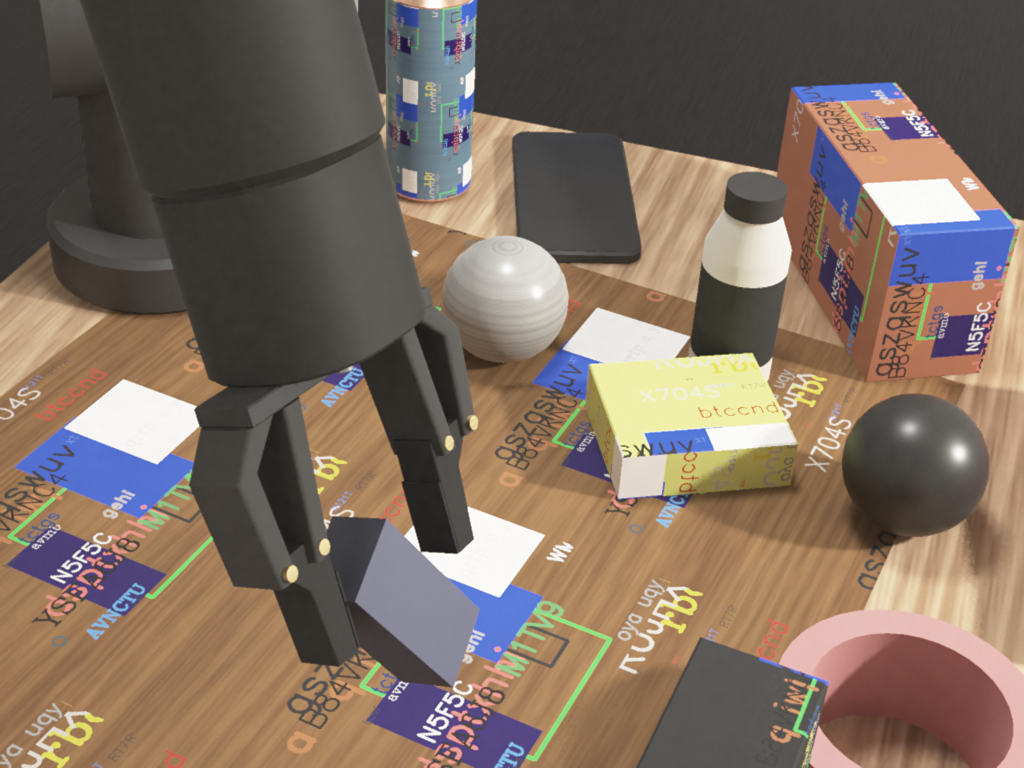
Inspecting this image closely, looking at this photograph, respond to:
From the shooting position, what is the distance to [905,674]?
62.6cm

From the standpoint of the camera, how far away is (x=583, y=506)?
0.739 m

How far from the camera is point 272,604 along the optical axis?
2.225 ft

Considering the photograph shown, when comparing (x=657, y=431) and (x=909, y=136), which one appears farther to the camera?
(x=909, y=136)

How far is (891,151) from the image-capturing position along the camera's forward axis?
2.772 feet

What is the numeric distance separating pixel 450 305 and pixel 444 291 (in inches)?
0.45

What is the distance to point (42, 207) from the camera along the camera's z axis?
82.98 inches

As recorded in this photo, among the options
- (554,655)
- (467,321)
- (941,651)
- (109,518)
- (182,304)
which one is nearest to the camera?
(941,651)

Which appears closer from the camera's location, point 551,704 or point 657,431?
point 551,704

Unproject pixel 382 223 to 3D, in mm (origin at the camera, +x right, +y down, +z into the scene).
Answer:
(-36, -44, 427)

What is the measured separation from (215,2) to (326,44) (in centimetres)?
3.1

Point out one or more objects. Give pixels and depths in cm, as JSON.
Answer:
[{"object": "phone", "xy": [575, 196], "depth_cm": 95.9}]

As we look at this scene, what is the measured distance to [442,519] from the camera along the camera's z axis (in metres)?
0.491

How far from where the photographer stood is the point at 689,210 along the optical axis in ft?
3.177

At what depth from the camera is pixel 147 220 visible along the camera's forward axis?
840 millimetres

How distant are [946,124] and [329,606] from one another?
7.120 feet

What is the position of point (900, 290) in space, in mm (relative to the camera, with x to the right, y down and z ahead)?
(199, -48, 796)

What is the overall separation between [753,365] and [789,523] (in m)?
0.094
